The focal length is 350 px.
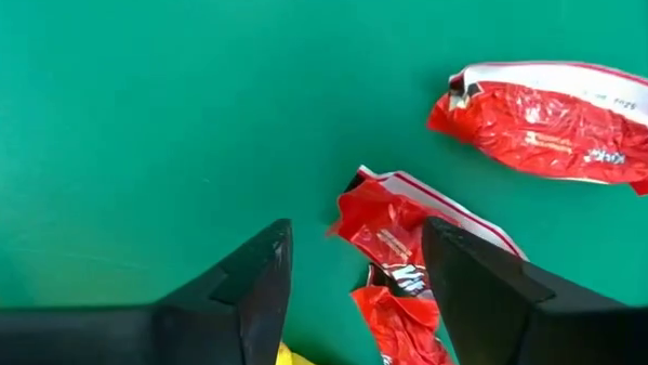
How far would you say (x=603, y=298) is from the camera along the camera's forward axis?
0.201ft

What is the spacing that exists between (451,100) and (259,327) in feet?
0.28

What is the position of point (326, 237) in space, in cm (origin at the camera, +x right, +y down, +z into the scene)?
(0.1, 2.0, 12.9)

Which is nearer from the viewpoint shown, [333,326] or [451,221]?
[451,221]

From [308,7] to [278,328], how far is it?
0.312 feet

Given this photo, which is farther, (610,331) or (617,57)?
(617,57)

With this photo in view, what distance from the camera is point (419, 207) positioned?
0.357 feet

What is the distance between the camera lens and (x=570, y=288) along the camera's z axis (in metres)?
0.06

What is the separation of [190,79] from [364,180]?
6.4 centimetres

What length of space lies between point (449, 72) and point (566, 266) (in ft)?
0.30

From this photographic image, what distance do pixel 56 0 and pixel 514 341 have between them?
148 mm

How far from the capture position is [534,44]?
11.8cm

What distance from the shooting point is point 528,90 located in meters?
0.11

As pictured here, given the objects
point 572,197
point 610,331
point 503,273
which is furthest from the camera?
point 572,197

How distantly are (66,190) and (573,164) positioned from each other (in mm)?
164

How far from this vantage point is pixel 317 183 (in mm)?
124

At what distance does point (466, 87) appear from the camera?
106 millimetres

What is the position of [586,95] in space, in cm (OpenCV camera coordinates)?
(8.2, -2.7, 10.9)

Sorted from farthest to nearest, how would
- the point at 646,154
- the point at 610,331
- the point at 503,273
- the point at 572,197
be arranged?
the point at 572,197
the point at 646,154
the point at 503,273
the point at 610,331

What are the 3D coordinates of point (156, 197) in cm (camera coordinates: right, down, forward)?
(-5.8, 0.5, 12.1)

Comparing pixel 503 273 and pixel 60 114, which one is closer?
pixel 503 273

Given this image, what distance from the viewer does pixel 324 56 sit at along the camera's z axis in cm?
11.4

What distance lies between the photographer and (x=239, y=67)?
0.11 m
